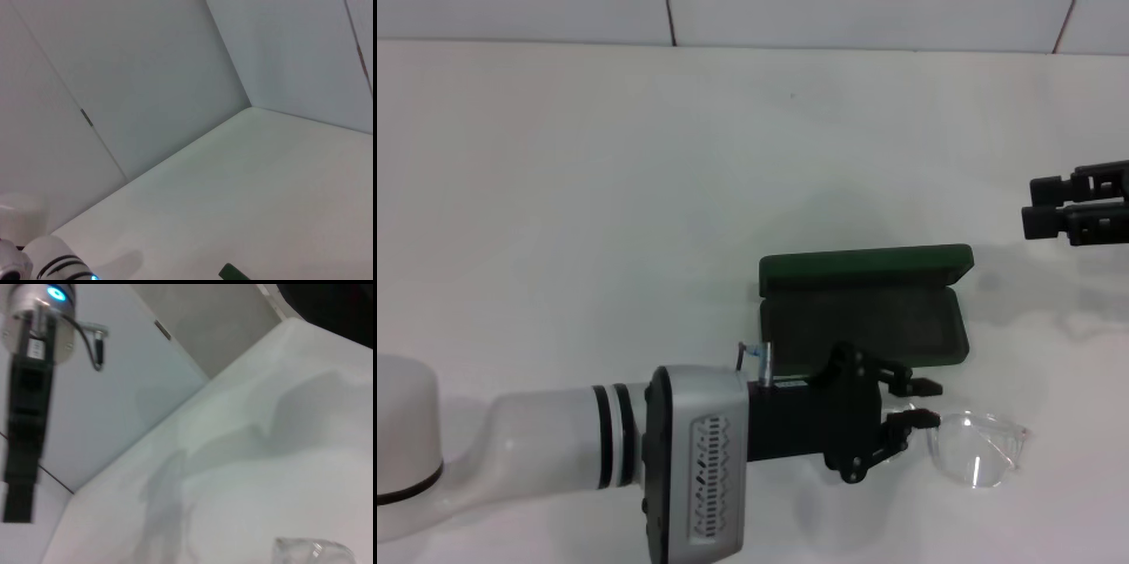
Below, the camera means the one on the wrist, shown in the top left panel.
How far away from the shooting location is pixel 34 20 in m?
0.660

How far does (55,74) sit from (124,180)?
0.283m

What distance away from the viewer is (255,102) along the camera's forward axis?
0.867m

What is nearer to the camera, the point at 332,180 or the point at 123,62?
the point at 332,180

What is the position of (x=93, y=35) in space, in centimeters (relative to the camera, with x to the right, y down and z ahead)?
(-19.3, -21.0, 70.7)

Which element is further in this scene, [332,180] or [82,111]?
[82,111]

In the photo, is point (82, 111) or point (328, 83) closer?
point (328, 83)

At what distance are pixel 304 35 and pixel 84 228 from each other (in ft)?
1.854

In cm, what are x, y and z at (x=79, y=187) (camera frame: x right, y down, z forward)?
(-24.5, 10.5, 78.6)

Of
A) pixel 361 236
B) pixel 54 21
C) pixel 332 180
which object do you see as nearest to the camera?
pixel 361 236

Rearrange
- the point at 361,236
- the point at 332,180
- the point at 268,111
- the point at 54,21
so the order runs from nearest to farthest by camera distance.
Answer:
the point at 361,236 → the point at 332,180 → the point at 54,21 → the point at 268,111

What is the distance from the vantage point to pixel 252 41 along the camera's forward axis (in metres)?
0.709

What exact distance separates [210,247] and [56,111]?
1.366 ft

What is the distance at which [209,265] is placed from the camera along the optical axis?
498 millimetres

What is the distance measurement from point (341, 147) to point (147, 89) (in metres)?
0.415

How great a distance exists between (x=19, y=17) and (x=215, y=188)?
0.478 meters

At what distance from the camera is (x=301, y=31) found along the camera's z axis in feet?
1.799

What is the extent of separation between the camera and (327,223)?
0.470 meters

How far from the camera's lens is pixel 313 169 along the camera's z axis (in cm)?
57.9

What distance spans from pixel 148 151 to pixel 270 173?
0.318m

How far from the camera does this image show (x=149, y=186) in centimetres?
78.8

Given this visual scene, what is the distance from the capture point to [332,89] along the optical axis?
0.564m

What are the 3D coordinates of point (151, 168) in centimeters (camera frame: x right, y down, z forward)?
(-9.5, 6.8, 85.4)
